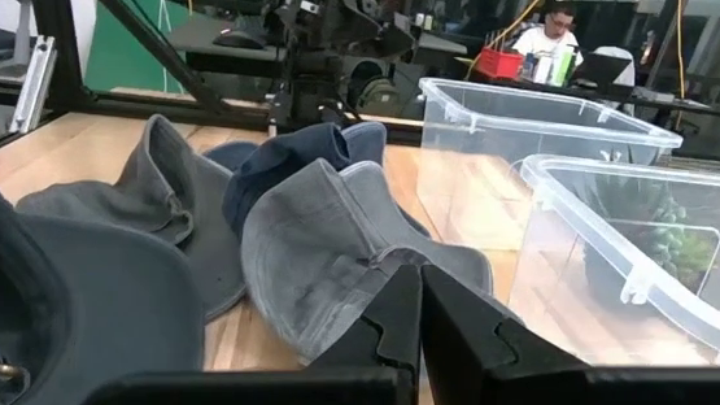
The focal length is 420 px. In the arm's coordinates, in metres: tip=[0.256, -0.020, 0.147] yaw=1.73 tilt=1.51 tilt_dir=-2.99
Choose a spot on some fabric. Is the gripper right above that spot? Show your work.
Fabric: pixel (269, 162)
Where the gripper would land: below the image
Gap right in the image ≈ -0.095 m
Gap up in the image ≈ 0.225 m
Image right, in the arm's axes = (cos(yaw), sin(yaw)) = (cos(1.73), sin(1.73)) = (-0.159, 0.987)
Image up, in the arm's axes = (-sin(yaw), cos(yaw)) = (-0.987, -0.159)
Move = gap right · image right + gap up · image up = -0.095 · (-0.159, 0.987) + 0.225 · (-0.987, -0.159) = (-0.207, -0.130) m
New position = tip + move = (0.256, -0.020) + (-0.207, -0.130) = (0.049, -0.150) m
Length of the move = √((-0.207)² + (-0.130)²) = 0.244 m
Lined up (within 0.02 m)? 0.244 ≥ 0.02, so no
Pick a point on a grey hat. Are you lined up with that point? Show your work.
Grey hat: pixel (330, 240)
Where the gripper would land: below the image
Gap right in the image ≈ -0.039 m
Gap up in the image ≈ 0.186 m
Image right, in the arm's axes = (cos(yaw), sin(yaw)) = (cos(1.73), sin(1.73)) = (-0.159, 0.987)
Image up, in the arm's axes = (-sin(yaw), cos(yaw)) = (-0.987, -0.159)
Move = gap right · image right + gap up · image up = -0.039 · (-0.159, 0.987) + 0.186 · (-0.987, -0.159) = (-0.177, -0.068) m
New position = tip + move = (0.256, -0.020) + (-0.177, -0.068) = (0.079, -0.088) m
Length of the move = √((-0.177)² + (-0.068)²) = 0.190 m
Lined up (within 0.02 m)? 0.190 ≥ 0.02, so no
